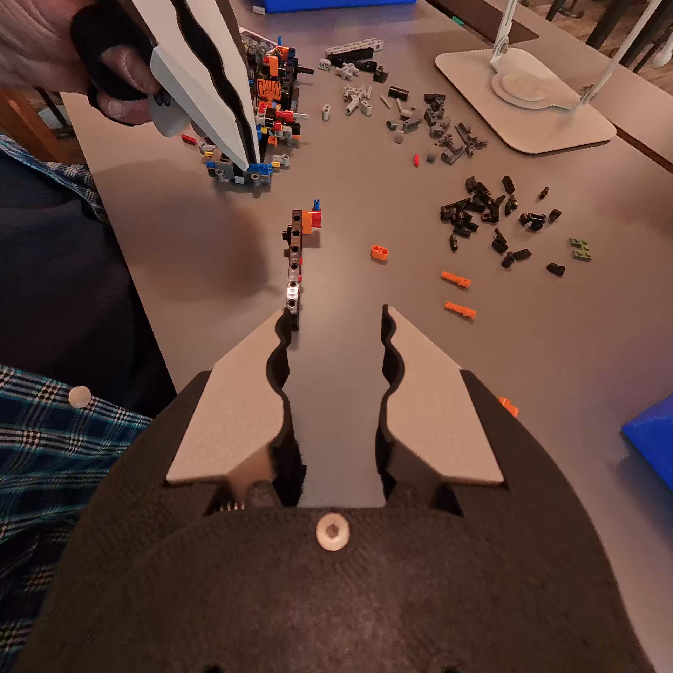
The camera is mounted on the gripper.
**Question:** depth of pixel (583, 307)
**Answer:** 9.7 inches

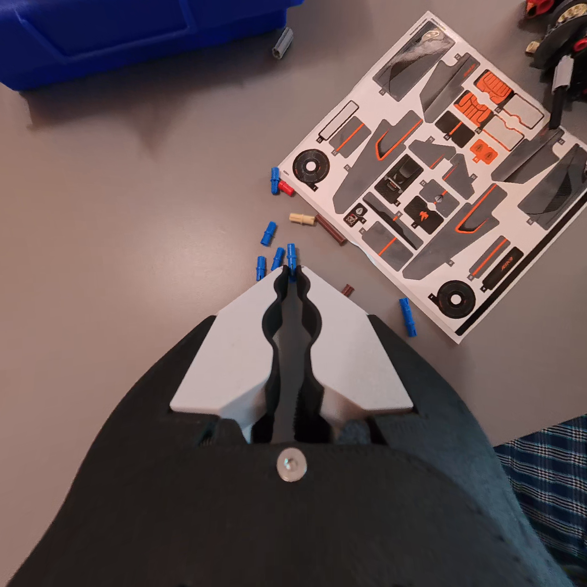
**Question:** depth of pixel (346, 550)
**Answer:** 1.5 inches

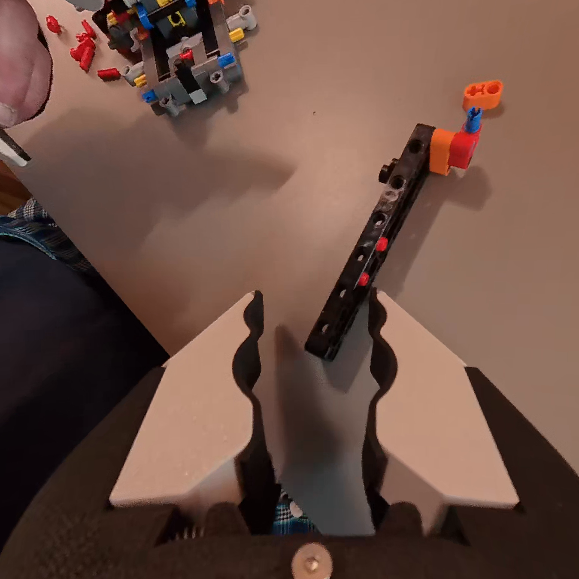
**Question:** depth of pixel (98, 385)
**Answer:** 6.8 inches

